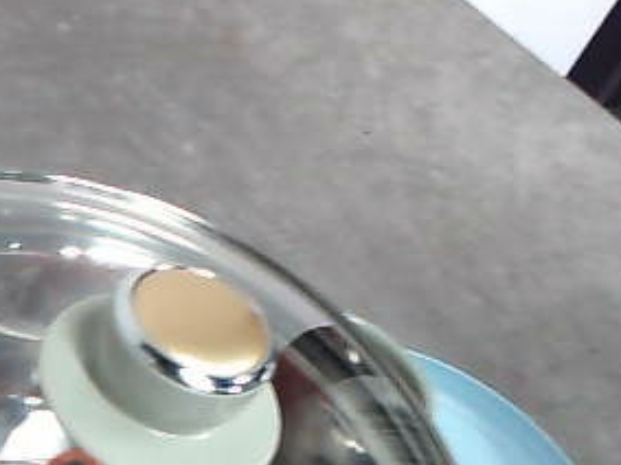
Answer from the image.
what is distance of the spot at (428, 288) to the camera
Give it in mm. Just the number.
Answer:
681
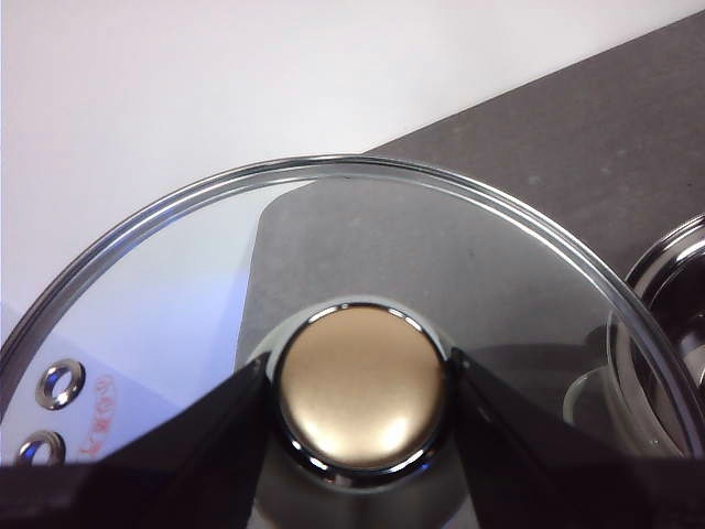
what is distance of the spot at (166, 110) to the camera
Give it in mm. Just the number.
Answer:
754
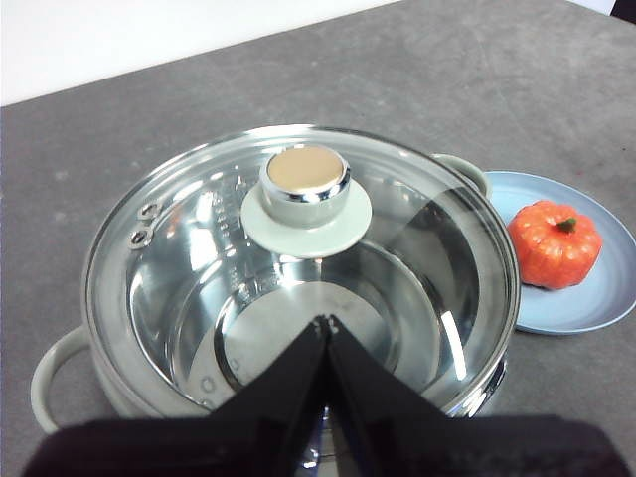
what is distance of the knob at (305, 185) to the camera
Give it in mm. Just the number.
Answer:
214
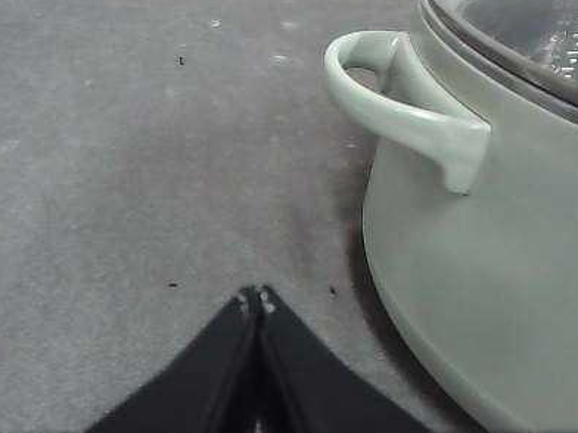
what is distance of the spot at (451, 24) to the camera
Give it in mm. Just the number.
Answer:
211
